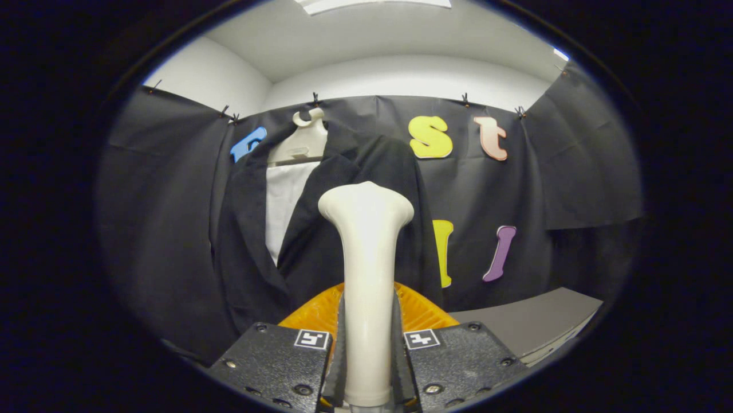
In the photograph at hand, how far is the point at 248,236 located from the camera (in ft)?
0.80

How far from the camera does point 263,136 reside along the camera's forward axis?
2.421 feet

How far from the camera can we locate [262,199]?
0.894 feet

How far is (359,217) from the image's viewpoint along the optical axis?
140mm

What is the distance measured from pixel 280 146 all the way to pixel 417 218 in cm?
29.1

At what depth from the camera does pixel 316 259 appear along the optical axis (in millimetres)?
240

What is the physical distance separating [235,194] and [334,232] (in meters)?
0.20

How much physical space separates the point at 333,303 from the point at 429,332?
0.217ft

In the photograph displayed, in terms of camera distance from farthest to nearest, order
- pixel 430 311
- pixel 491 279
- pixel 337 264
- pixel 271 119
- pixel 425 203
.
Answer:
pixel 271 119, pixel 491 279, pixel 425 203, pixel 337 264, pixel 430 311

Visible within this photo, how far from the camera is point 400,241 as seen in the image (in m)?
0.25

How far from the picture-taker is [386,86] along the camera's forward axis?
3.298 ft

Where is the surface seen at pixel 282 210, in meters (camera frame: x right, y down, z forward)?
(-0.141, 0.003, 0.269)

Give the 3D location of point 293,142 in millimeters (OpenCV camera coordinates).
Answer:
(-149, -145, 307)

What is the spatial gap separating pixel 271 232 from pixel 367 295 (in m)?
0.22

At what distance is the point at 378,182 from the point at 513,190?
75.7 centimetres

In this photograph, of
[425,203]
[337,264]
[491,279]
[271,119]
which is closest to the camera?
[337,264]

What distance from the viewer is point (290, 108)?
800 millimetres

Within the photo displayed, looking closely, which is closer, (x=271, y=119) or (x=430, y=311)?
(x=430, y=311)

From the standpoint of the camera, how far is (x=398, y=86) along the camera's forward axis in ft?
3.13

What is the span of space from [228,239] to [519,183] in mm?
1058

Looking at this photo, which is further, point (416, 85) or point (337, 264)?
point (416, 85)

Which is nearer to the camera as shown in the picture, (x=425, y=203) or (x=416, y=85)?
(x=425, y=203)

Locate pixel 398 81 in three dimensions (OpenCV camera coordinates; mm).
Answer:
(183, -991, 948)
